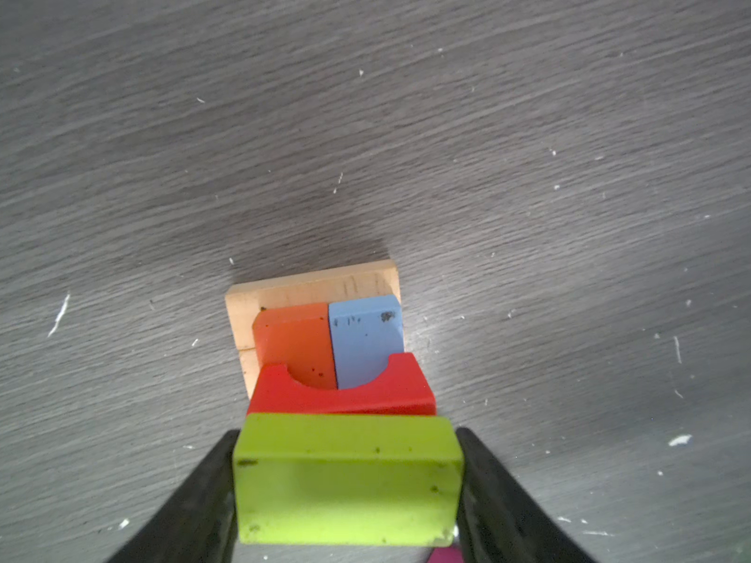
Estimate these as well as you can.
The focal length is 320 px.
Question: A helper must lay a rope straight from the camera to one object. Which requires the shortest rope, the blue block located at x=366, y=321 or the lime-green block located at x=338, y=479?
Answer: the lime-green block

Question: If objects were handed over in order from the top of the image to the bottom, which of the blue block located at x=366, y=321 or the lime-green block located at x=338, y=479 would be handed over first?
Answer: the blue block

